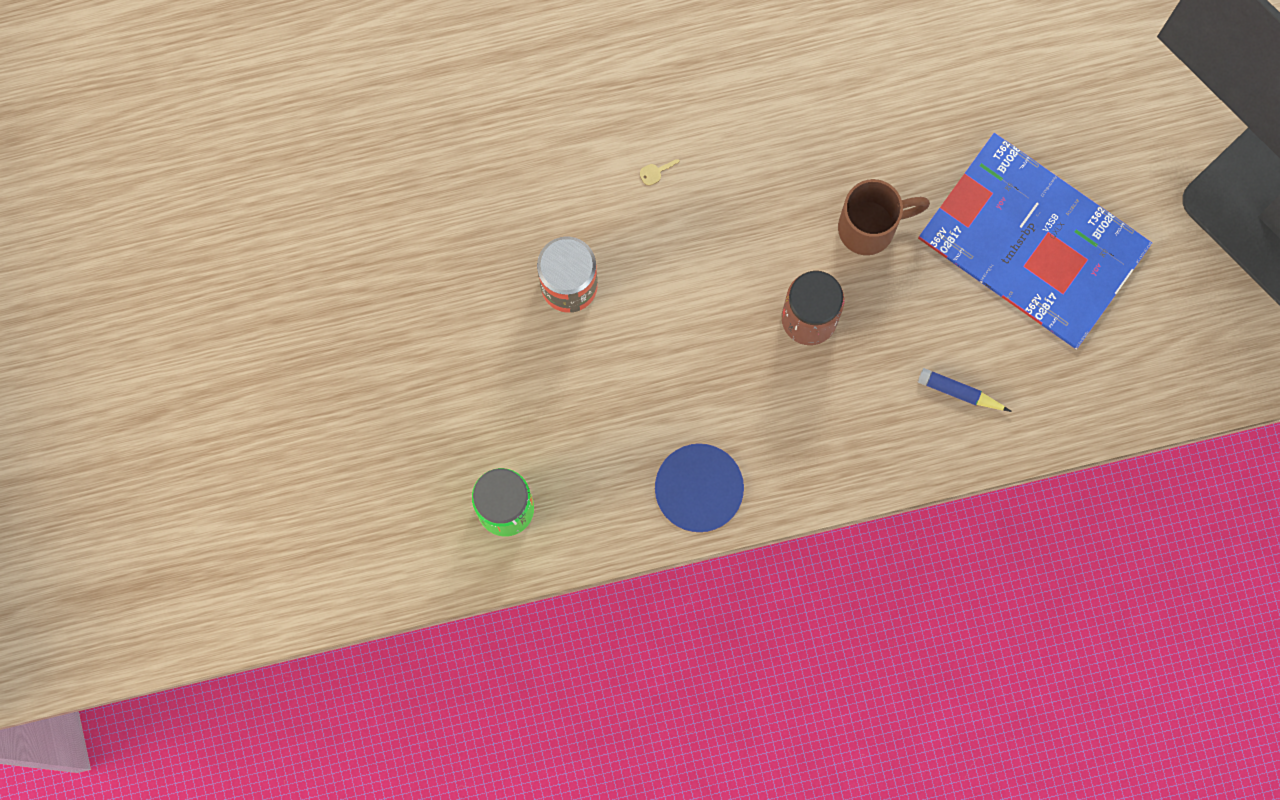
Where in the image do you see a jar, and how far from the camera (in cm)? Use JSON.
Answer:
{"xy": [503, 502], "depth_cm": 318.3}

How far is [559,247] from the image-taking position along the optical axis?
3.23m

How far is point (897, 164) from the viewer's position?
3.37 m

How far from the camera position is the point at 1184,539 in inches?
165.48

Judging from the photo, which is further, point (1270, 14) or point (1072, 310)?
point (1072, 310)

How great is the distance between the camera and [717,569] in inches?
165.25

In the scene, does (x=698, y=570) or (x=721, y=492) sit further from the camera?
(x=698, y=570)

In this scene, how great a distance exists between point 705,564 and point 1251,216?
3.731 ft

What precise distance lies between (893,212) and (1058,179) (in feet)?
0.66

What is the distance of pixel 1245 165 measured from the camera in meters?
3.36

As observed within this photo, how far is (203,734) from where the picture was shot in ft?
13.66

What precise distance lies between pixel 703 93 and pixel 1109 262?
51.1cm

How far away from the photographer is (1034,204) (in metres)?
3.36

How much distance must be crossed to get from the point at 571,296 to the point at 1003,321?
1.665 ft

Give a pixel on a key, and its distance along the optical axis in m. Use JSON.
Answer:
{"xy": [654, 172], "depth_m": 3.369}

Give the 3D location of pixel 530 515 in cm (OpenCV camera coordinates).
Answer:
(-12.4, 13.0, 326.6)

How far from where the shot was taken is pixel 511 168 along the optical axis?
3.37 m

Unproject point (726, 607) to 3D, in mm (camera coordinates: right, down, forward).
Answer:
(125, 300, 4189)

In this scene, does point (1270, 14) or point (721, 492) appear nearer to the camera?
point (1270, 14)
